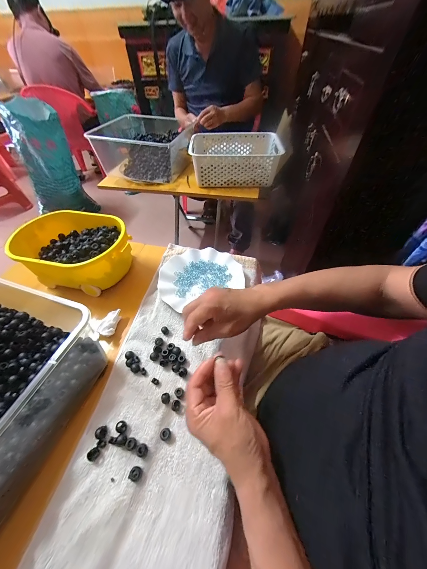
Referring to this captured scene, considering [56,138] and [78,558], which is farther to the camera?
[56,138]

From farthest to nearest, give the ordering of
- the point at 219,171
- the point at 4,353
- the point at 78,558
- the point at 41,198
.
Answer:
the point at 41,198, the point at 219,171, the point at 4,353, the point at 78,558

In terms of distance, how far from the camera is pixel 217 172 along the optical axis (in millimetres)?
732

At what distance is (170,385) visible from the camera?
0.356 metres

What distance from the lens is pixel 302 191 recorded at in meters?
0.787

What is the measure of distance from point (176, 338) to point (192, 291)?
0.110 m

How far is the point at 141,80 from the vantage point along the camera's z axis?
1.404 meters

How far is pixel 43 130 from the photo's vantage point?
1083 millimetres

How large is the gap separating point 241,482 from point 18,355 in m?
0.379

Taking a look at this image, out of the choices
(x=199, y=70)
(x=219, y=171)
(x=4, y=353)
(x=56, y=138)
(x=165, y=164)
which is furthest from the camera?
(x=56, y=138)

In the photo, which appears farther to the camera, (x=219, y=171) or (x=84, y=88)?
(x=84, y=88)

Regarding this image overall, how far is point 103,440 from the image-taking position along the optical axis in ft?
1.007

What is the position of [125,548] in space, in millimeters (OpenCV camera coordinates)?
(-101, 303, 248)

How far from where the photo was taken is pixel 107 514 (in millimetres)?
264

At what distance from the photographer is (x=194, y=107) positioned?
3.928ft

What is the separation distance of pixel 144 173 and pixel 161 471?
0.862 m

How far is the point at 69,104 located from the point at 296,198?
1643 millimetres

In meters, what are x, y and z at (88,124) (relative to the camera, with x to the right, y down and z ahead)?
(-0.884, -1.130, 1.526)

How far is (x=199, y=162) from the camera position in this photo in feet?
2.335

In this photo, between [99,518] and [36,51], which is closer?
[99,518]

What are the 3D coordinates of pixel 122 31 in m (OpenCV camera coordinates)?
(-0.526, -1.458, 1.245)

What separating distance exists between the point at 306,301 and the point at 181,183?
660 mm

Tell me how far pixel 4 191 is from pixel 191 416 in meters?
2.174
